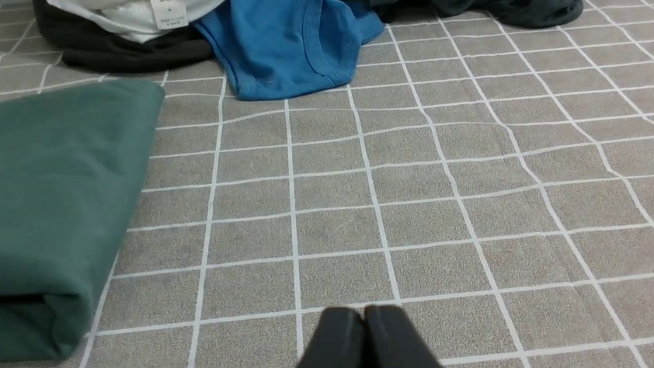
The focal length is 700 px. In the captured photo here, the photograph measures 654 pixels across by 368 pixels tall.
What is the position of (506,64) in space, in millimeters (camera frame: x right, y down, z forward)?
(142, -95, 556)

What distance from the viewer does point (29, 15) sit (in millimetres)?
703

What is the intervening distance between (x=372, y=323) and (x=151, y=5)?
0.51m

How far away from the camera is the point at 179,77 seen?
0.56 metres

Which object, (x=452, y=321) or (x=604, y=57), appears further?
(x=604, y=57)

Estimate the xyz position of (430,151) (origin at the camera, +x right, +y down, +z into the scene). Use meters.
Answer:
(0.067, -0.021, 0.452)

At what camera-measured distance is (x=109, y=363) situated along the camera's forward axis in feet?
1.04

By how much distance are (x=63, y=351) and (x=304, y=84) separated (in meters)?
0.28

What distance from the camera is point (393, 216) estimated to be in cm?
39.3

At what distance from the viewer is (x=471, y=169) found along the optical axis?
0.43m

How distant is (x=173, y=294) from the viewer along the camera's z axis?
0.35 m

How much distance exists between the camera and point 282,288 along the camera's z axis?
35.0 cm

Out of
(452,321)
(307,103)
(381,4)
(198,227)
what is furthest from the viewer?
(381,4)

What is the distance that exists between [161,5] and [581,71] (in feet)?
1.09

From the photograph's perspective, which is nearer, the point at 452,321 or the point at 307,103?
the point at 452,321

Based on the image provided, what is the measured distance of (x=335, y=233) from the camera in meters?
0.38

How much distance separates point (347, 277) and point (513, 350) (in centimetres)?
8.7

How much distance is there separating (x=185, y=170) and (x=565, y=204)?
23.1cm

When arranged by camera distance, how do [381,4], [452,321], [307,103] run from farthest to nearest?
[381,4]
[307,103]
[452,321]

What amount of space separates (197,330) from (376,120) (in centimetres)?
21.6

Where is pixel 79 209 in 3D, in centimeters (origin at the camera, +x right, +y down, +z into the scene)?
(-12.2, 1.2, 35.1)

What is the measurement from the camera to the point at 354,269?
357mm
